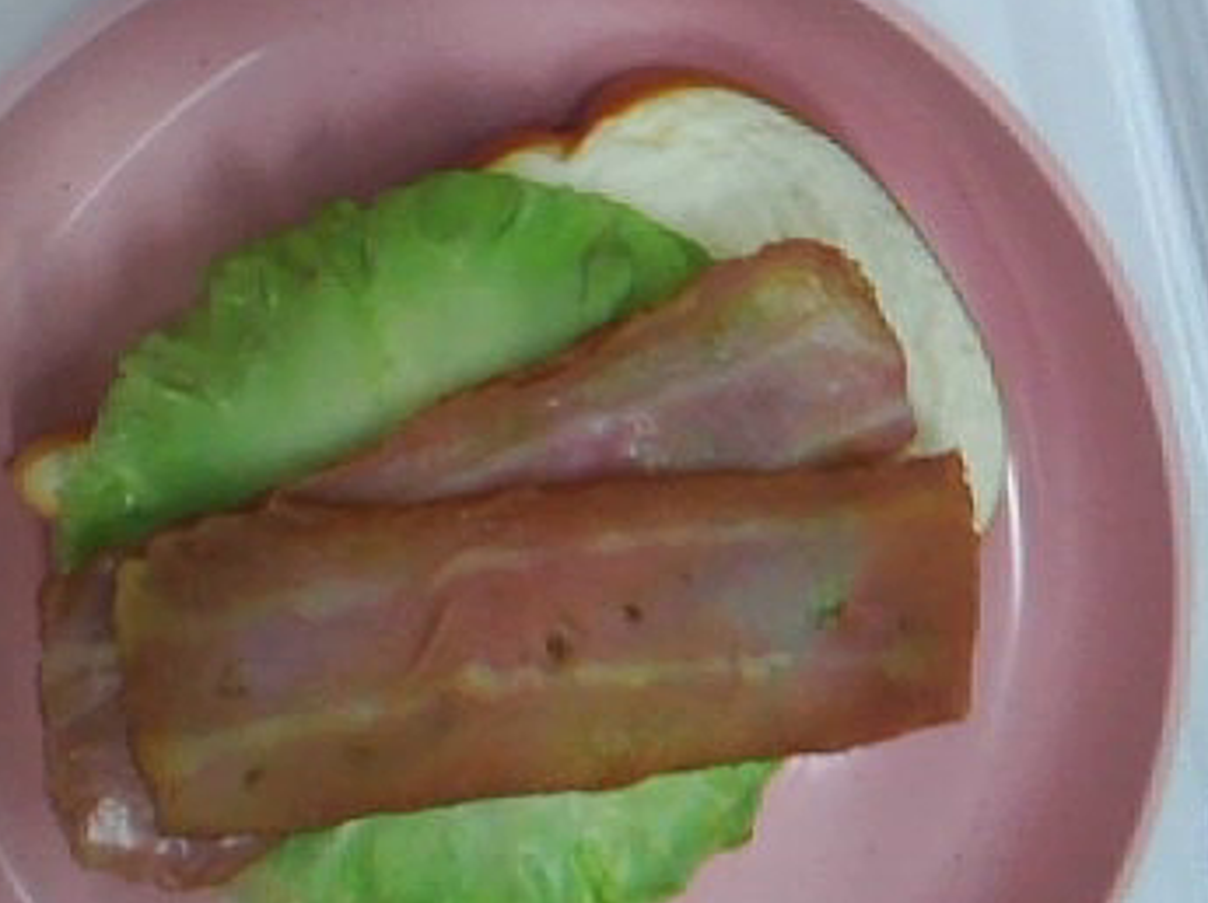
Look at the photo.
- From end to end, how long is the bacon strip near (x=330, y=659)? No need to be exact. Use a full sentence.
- The physical length of the bacon strip near (x=330, y=659) comes to roughly 13 cm.
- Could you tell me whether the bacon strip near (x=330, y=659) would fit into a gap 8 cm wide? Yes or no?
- yes
